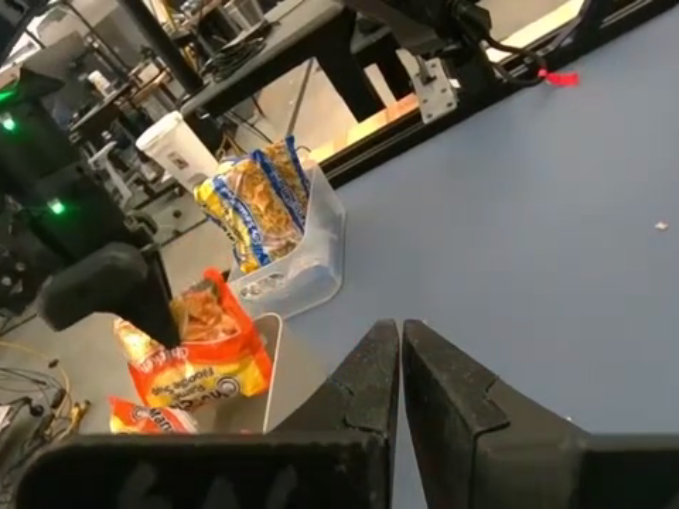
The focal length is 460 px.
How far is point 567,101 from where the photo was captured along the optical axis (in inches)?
20.01

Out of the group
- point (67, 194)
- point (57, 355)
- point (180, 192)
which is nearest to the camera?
point (67, 194)

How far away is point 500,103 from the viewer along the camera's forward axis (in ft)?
1.93

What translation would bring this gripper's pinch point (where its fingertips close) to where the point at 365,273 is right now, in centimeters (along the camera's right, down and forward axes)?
(1.5, 0.1, 40.0)

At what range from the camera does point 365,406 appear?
0.212 ft

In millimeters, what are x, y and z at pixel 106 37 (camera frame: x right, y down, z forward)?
(-1944, -1818, 3897)

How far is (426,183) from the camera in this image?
56.2cm

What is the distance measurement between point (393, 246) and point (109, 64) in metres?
4.25

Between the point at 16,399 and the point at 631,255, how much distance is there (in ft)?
11.64

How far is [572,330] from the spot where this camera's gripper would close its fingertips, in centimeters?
26.4

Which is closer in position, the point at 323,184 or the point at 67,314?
the point at 67,314

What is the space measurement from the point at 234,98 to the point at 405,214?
0.69 metres

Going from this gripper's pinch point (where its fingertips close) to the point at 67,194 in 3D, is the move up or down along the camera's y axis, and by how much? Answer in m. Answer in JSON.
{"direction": "up", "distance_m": 0.062}

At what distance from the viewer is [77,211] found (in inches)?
12.83

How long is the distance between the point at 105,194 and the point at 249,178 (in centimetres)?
17.2

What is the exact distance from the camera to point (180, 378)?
0.37 metres

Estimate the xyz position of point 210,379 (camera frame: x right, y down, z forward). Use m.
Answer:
(-0.106, 0.103, 0.378)

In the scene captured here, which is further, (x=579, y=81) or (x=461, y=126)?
(x=461, y=126)

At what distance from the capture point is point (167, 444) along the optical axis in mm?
35

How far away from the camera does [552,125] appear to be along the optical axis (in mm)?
495

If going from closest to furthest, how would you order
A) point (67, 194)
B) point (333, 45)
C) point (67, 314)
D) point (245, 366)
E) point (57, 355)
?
point (67, 314), point (67, 194), point (245, 366), point (333, 45), point (57, 355)

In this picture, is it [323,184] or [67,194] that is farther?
[323,184]

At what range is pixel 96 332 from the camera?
10.399ft

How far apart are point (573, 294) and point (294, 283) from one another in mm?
280

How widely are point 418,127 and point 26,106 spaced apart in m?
0.46

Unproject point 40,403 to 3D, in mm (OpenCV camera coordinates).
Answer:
(-1830, 915, 2845)

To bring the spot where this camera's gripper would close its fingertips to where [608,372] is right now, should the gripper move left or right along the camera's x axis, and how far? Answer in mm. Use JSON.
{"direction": "right", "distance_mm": 160}
